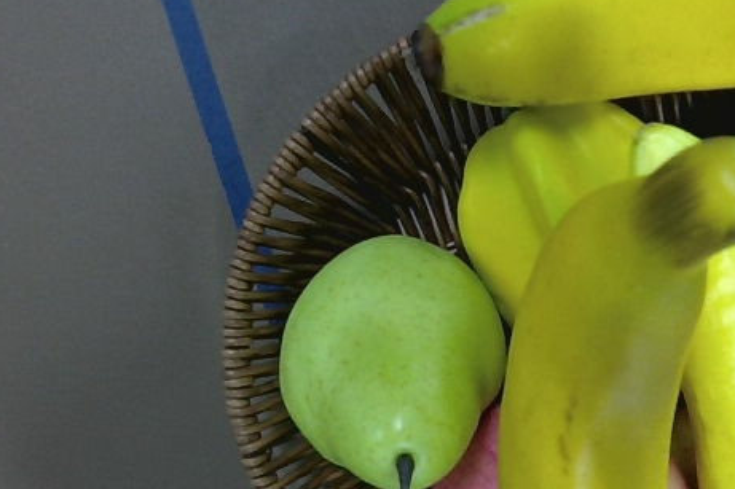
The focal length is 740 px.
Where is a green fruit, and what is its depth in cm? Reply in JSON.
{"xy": [393, 341], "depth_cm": 20.2}
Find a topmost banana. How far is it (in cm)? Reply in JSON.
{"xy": [711, 15], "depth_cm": 19.6}
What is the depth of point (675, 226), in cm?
12.8
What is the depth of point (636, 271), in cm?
14.1
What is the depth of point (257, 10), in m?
0.27
